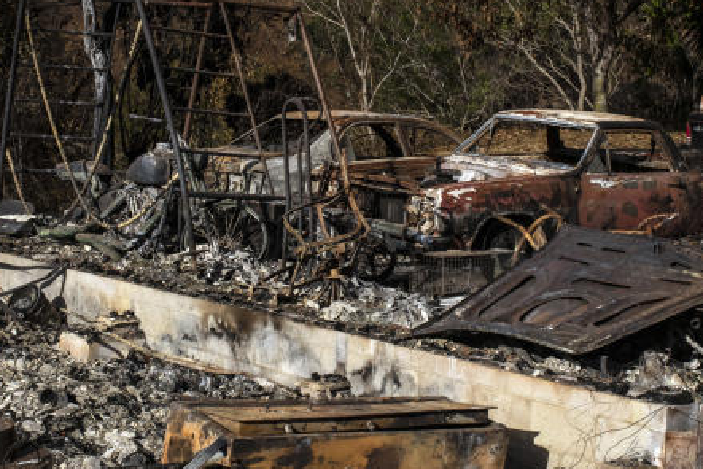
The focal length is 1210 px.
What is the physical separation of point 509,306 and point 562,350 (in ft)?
2.21

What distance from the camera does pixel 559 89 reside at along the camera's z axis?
18.6 metres

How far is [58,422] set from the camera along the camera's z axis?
6.60 m

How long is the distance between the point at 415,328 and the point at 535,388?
4.03ft

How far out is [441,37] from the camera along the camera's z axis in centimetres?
2131

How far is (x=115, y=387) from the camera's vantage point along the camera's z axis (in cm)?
744

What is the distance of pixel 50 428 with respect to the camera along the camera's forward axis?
6496mm

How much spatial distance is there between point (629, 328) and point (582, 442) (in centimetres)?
71

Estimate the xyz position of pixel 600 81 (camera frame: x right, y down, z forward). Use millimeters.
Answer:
(3650, -2235, 17541)

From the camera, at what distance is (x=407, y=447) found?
17.1ft

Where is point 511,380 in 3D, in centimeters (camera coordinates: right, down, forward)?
(82, 75, 628)

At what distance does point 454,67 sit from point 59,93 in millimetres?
6868

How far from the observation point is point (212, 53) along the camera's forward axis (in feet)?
65.6

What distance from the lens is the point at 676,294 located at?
21.6 ft

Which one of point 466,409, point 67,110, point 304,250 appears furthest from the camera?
point 67,110

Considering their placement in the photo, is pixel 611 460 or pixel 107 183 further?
pixel 107 183

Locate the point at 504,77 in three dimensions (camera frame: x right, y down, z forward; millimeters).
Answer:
(2658, -2724, 20783)

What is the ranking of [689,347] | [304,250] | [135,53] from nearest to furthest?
1. [689,347]
2. [304,250]
3. [135,53]

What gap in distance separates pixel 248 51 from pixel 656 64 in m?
8.18

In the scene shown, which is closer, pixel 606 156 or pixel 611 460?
pixel 611 460

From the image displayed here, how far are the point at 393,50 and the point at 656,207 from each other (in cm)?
1235

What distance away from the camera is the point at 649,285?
6782 mm

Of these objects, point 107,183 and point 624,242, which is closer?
point 624,242
